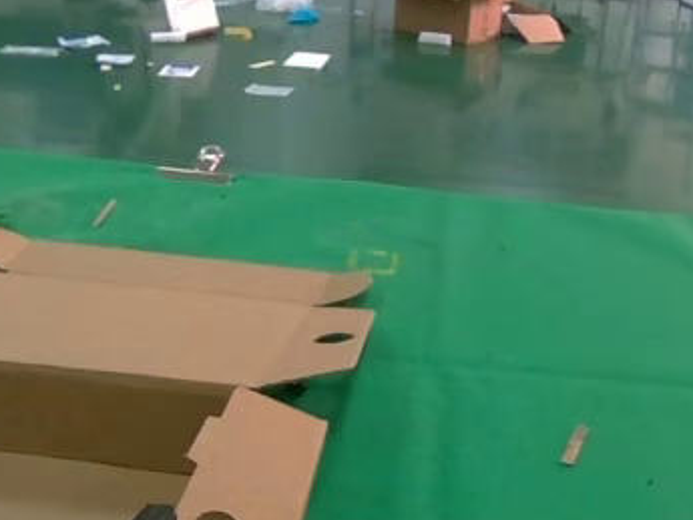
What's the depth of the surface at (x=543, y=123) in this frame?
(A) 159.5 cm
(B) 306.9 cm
(B)
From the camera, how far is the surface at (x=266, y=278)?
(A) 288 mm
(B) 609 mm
(B)
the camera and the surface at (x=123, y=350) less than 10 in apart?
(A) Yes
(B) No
(B)
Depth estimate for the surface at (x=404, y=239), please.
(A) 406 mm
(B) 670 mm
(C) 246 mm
(B)
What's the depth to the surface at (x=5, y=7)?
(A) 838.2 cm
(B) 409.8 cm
(B)
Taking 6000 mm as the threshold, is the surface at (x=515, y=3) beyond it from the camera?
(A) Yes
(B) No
(B)
